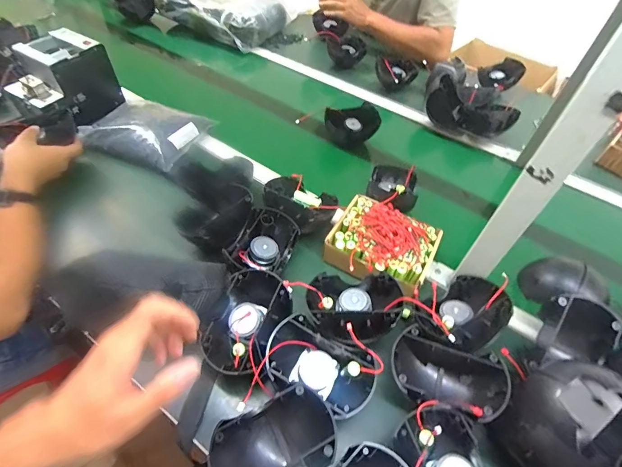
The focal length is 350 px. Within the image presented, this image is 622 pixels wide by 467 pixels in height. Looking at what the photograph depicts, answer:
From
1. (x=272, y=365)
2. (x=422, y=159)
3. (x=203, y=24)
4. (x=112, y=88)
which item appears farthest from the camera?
(x=203, y=24)

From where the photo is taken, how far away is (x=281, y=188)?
625 millimetres

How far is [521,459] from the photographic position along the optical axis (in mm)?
386

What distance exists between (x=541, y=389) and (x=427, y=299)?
0.17 meters

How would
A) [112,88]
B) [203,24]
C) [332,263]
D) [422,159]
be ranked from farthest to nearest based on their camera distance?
[203,24] → [422,159] → [112,88] → [332,263]

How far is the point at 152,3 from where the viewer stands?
1259 mm

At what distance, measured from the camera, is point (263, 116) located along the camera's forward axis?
1.29m

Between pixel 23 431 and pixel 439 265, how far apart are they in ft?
1.89

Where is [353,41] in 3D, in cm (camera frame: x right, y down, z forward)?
(14.2, -64.0, 117.2)

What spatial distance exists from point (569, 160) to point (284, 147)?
3.129 feet

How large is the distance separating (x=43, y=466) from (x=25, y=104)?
2.537 ft

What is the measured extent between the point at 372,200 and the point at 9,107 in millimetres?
890

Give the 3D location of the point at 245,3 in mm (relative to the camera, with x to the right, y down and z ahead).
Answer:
(-228, -800, 1227)

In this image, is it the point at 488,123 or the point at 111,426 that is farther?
the point at 488,123

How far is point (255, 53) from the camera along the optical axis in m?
1.17

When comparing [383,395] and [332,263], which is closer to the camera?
[383,395]

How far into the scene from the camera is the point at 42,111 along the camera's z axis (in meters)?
0.71

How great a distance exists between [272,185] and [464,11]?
2115mm

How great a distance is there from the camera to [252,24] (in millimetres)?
1114

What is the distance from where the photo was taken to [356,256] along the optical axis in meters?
0.56

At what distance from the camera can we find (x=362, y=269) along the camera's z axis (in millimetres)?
549

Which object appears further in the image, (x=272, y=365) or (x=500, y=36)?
(x=500, y=36)

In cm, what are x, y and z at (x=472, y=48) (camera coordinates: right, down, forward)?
(97.9, -112.1, 213.9)
